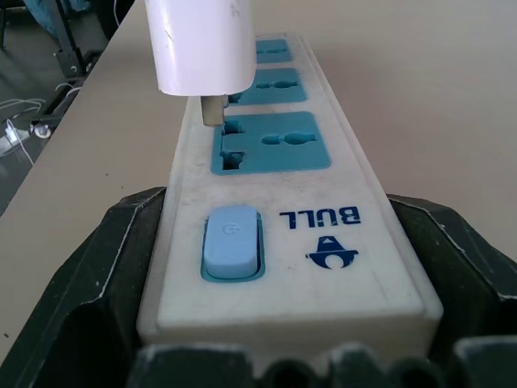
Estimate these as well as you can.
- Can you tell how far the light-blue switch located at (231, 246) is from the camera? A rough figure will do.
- 7 cm or so.
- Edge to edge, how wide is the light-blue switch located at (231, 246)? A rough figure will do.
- Approximately 1 cm.
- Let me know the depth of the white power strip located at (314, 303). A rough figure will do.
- Estimated at 6 cm.
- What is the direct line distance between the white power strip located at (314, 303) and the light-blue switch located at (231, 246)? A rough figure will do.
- It's about 2 cm.
